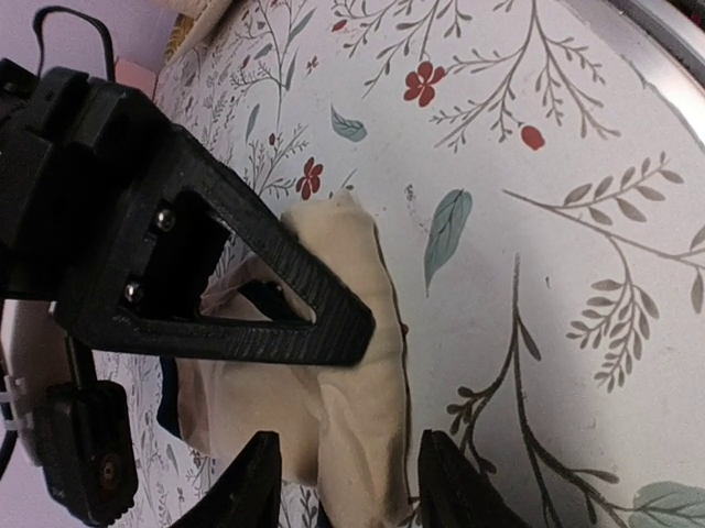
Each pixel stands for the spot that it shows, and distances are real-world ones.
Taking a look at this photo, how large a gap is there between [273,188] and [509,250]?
4.73 inches

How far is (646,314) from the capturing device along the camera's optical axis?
0.212ft

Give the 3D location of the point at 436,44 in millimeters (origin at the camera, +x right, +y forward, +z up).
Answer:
(32, 121, 79)

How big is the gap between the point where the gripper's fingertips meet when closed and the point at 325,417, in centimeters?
1.5

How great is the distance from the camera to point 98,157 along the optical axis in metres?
0.075

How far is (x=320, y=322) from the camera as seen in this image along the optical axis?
0.322ft

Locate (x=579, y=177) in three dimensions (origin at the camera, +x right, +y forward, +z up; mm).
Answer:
(58, 81, 20)

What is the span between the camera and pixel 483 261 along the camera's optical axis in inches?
3.81

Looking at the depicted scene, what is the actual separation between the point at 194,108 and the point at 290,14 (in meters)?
0.143

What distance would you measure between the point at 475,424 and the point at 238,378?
8.4 cm

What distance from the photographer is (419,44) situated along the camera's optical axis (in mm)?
127

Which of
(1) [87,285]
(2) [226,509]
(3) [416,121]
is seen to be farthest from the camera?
(3) [416,121]

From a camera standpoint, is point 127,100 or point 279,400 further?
point 279,400

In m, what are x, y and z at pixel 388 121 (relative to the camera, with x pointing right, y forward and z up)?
(0.014, 0.131, 0.050)

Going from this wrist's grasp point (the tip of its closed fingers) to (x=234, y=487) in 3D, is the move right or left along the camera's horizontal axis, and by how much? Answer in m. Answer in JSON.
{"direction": "left", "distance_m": 0.024}

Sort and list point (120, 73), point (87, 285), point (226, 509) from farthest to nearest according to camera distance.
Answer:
point (120, 73) > point (87, 285) > point (226, 509)

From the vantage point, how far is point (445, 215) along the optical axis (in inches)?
4.25

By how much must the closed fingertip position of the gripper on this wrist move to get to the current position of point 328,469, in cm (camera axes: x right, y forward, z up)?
(-0.7, 0.8, -1.2)

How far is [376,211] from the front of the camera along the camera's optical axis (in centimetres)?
12.8

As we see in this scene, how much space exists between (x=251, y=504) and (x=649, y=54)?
0.146 m

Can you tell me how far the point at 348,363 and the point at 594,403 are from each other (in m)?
0.064

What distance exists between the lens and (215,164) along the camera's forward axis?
93 mm

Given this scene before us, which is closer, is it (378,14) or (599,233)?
(599,233)

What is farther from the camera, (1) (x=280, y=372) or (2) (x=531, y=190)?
(1) (x=280, y=372)

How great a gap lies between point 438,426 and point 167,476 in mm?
235

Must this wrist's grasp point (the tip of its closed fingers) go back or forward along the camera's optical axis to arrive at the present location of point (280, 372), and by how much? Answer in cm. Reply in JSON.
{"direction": "forward", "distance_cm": 3.3}

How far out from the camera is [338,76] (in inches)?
6.25
